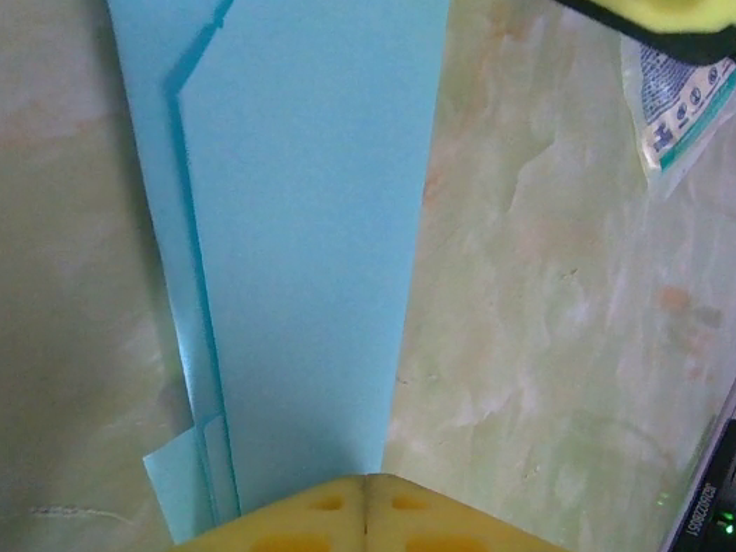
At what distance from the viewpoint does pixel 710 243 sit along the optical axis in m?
0.279

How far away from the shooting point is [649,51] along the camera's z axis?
16.9cm

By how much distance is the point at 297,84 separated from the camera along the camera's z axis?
0.075 meters

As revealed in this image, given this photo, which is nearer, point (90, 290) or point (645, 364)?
point (90, 290)

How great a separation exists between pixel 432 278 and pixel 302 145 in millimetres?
42

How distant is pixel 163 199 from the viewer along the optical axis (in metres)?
0.065

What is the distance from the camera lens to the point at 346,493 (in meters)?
0.080

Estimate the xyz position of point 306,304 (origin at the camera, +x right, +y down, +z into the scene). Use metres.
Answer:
(-0.009, 0.004, 0.081)

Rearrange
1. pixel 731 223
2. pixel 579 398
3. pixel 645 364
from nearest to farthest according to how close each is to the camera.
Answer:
pixel 579 398
pixel 645 364
pixel 731 223

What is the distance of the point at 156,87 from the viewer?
0.062 meters

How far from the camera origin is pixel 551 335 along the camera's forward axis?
0.494ft

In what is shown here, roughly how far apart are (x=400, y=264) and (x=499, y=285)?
40 mm

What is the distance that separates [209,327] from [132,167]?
2.2cm

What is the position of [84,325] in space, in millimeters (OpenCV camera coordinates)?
(-32, 6, 61)

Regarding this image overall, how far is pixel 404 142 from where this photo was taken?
93mm

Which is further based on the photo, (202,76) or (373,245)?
(373,245)

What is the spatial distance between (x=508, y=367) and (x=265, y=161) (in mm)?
86

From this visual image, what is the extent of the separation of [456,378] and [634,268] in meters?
0.112

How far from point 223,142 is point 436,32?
0.155 ft

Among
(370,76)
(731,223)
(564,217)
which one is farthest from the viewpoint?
(731,223)

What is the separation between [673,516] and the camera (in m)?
0.288

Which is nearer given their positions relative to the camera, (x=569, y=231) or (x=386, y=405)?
(x=386, y=405)

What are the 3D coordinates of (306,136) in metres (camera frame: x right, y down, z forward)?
(-0.009, -0.019, 0.078)
